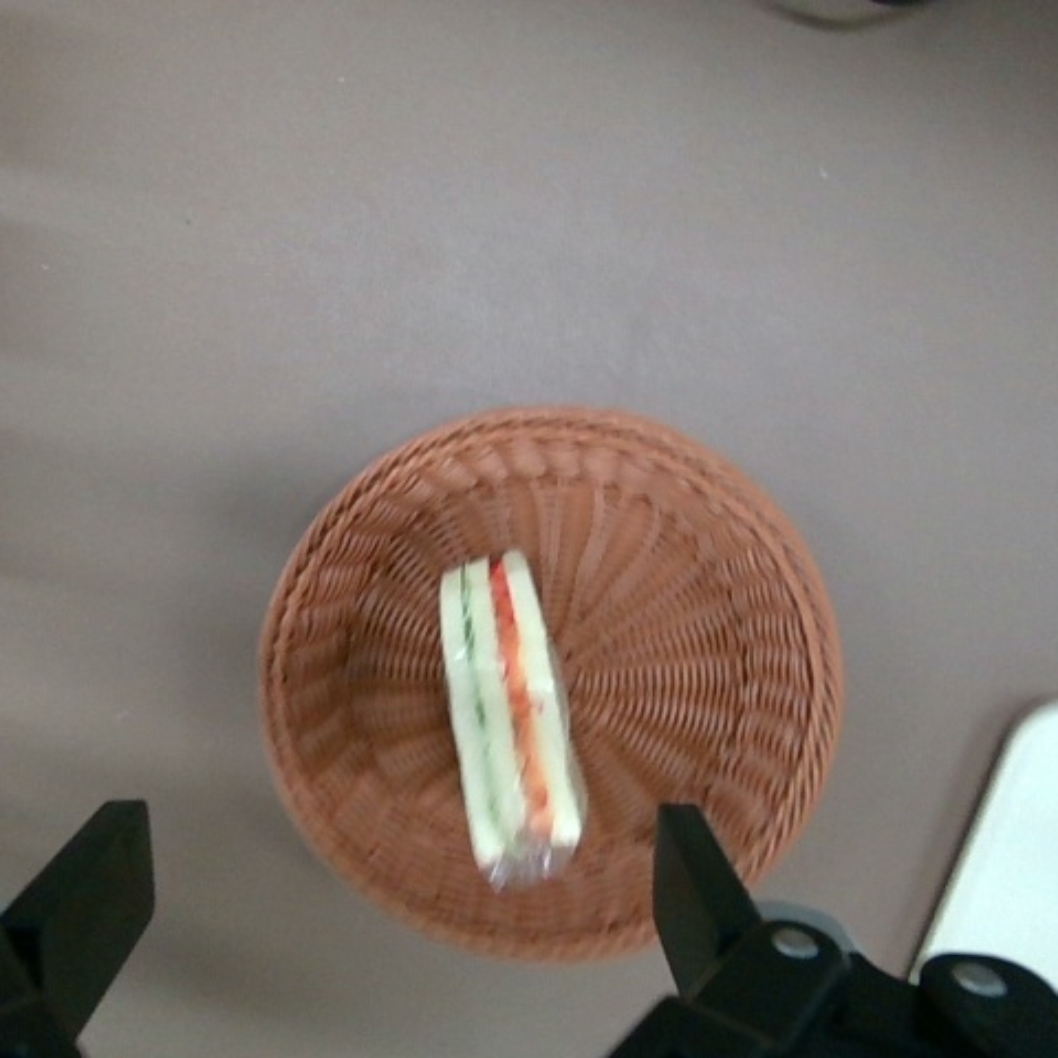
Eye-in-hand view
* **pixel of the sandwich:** (510, 717)
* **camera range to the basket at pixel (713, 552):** 45.0 centimetres
